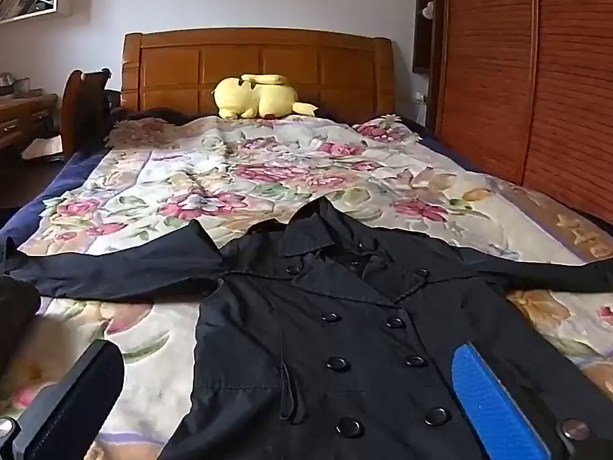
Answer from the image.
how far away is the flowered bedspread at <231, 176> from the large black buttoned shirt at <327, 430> Roughly 86.7 cm.
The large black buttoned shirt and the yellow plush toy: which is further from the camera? The yellow plush toy.
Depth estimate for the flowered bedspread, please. Roughly 109.6 cm.
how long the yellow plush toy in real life Roughly 36.1 cm.
